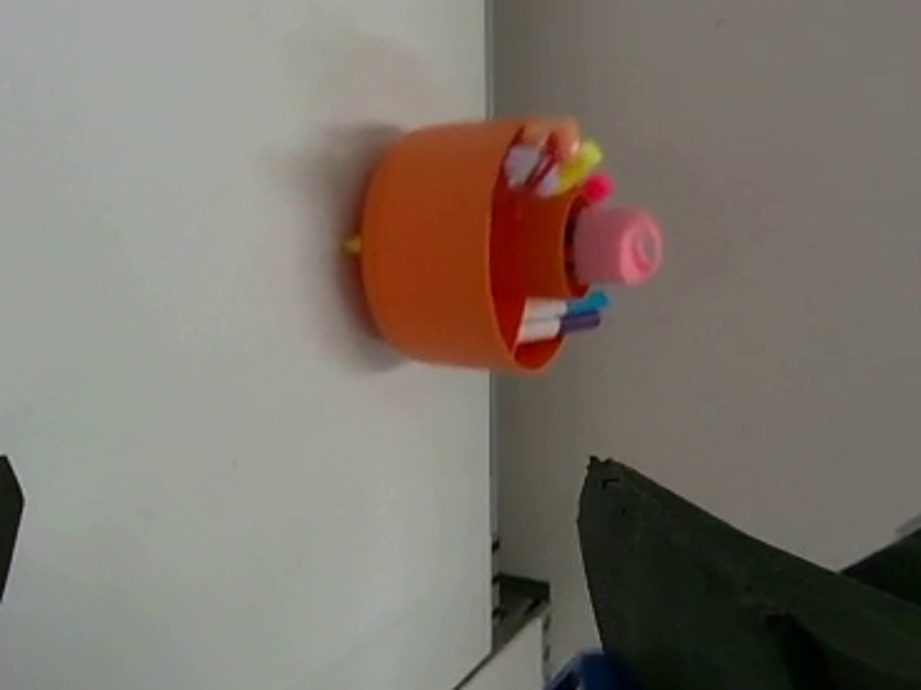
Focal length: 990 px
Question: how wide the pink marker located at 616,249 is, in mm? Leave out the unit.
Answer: 50

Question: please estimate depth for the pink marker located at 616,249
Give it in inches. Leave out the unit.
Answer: 20.8

